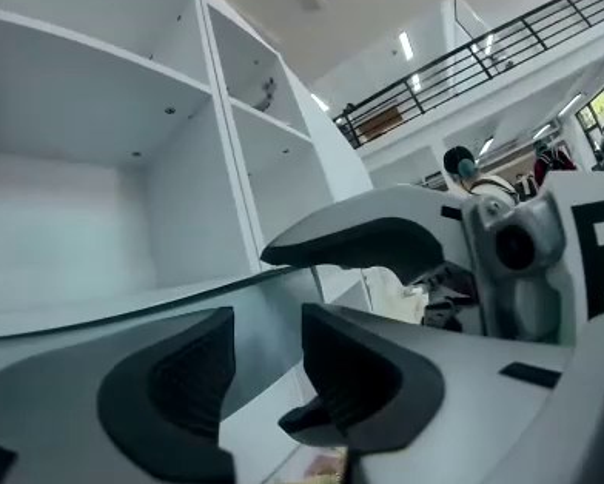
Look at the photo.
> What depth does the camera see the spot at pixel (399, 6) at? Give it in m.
About 3.43 m from the camera.
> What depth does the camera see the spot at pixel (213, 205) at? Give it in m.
About 0.27 m from the camera.
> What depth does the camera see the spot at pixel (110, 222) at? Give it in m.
About 0.31 m from the camera.
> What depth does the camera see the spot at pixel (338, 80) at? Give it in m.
About 4.90 m from the camera.
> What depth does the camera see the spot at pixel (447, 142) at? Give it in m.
About 3.49 m from the camera.
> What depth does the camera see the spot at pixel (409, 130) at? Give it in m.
About 3.50 m from the camera.
